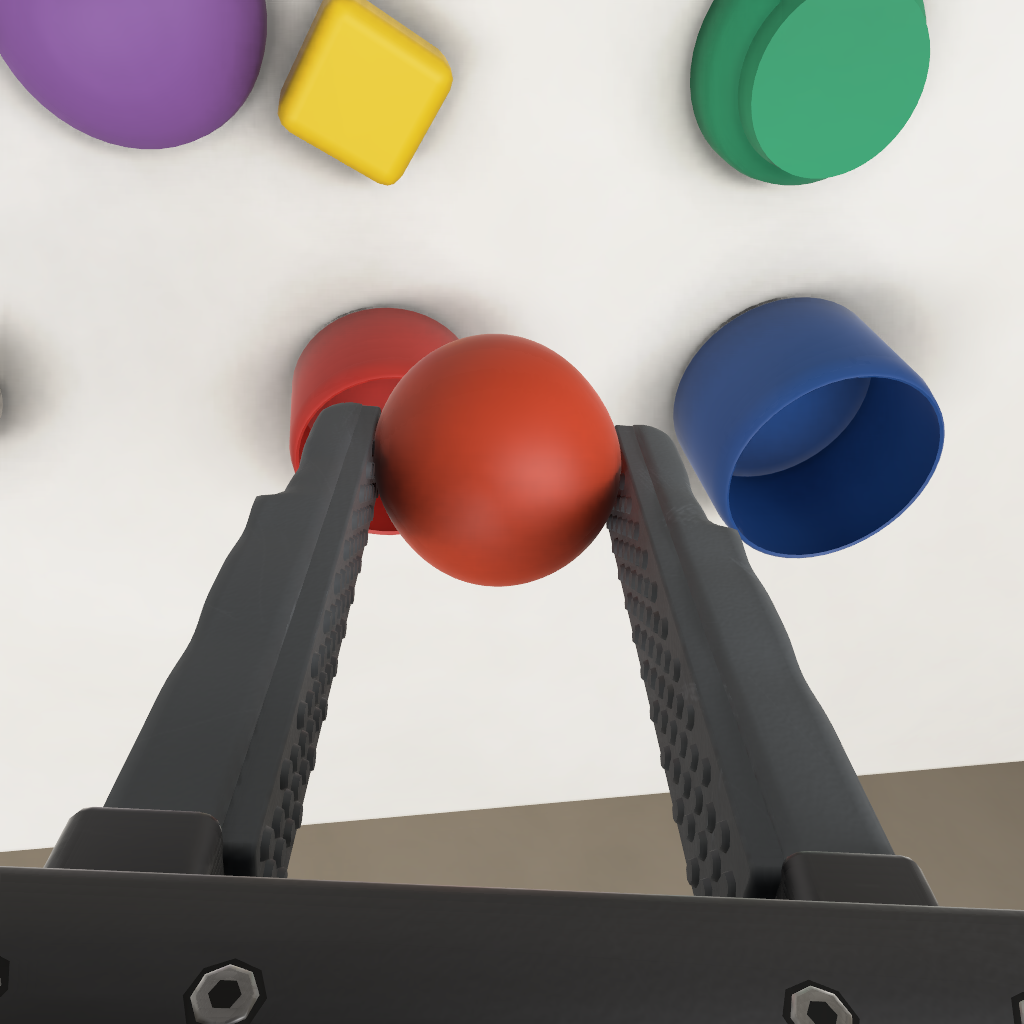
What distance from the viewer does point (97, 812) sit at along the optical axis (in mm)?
73

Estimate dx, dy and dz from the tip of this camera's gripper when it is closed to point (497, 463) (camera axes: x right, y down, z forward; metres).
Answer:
(0.001, 0.003, -0.032)

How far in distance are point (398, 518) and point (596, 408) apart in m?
0.038

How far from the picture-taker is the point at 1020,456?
57.3cm

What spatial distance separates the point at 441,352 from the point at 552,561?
0.040m

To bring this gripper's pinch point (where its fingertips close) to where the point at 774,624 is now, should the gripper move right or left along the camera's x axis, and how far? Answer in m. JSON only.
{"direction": "right", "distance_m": 0.036}

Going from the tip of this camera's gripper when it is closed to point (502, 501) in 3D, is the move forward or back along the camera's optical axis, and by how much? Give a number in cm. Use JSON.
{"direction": "back", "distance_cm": 3.0}

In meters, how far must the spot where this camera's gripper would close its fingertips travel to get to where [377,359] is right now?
0.236

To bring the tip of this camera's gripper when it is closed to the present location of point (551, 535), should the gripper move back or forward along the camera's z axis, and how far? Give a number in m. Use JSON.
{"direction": "back", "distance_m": 0.026}

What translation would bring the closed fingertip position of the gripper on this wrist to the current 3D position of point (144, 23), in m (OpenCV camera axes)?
(-0.125, -0.159, 0.139)

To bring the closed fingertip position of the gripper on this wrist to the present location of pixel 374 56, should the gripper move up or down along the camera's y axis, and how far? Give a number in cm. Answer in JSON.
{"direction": "up", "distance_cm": 16.1}

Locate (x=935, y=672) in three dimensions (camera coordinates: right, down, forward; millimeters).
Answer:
(342, 129, 710)

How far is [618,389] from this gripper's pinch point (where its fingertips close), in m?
0.331

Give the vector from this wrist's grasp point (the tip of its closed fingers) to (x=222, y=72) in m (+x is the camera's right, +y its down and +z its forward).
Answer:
(-0.106, -0.154, 0.163)

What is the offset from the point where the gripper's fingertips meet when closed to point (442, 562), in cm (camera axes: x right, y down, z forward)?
(-0.8, 1.9, -1.9)

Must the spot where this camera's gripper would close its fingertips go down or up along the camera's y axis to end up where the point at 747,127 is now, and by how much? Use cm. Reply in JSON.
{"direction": "up", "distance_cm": 15.2}

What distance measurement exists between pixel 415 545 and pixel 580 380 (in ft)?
0.129

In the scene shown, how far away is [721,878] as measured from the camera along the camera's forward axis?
0.275 feet

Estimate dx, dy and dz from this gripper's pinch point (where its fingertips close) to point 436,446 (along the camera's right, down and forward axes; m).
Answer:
(-0.009, 0.001, -0.030)

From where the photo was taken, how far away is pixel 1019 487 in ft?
1.939
